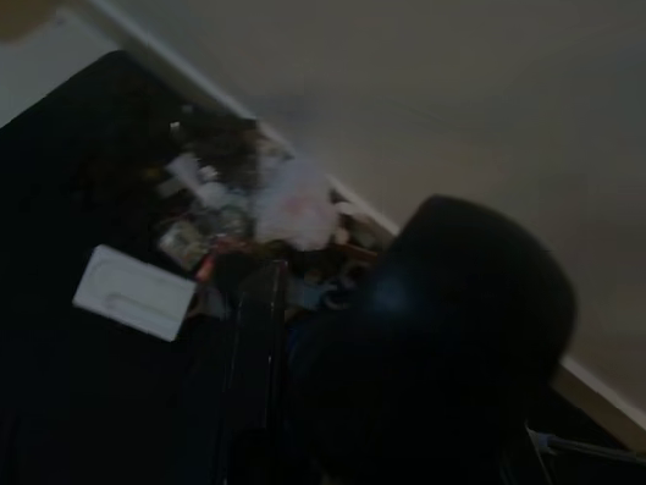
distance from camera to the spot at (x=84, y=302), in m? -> 0.689 m
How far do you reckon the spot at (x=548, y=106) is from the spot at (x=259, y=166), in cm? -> 43.6 cm
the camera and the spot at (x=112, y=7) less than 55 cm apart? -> no
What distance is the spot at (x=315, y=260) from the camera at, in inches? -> 28.7 in
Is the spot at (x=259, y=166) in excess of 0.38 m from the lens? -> yes
